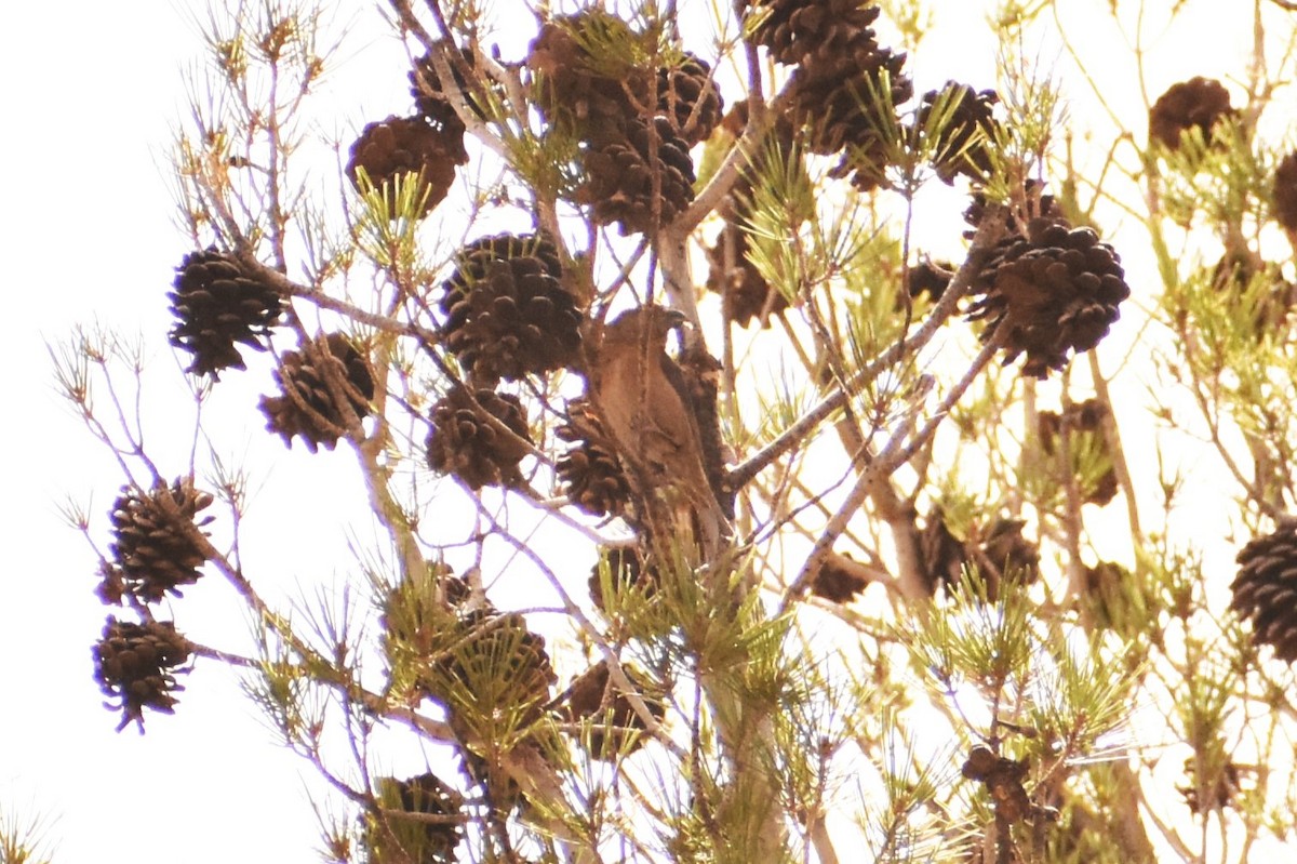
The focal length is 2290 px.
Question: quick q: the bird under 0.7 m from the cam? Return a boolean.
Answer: False

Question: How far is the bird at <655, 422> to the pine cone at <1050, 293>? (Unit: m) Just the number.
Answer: 0.22

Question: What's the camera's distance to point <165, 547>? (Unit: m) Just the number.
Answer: 1.39

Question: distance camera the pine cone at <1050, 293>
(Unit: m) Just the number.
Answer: 1.21

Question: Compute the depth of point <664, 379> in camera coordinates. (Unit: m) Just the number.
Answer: 1.26

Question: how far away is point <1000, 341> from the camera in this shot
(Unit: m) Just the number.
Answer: 1.23

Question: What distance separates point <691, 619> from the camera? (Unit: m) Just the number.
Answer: 1.10

